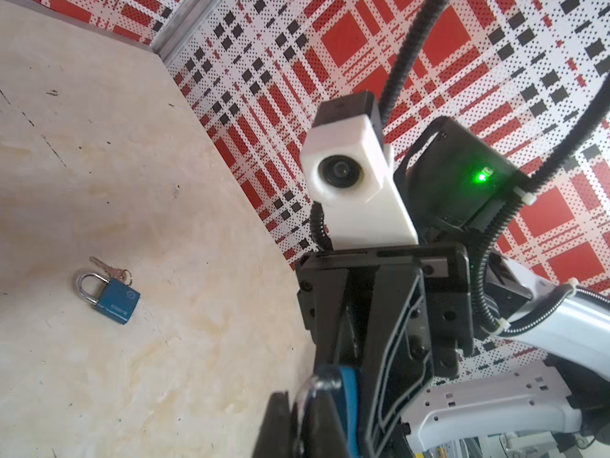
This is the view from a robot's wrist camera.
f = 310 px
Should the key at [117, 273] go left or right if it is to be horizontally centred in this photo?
Right
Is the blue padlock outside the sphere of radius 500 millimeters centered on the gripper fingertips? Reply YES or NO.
NO
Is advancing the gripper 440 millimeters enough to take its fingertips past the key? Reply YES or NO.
YES
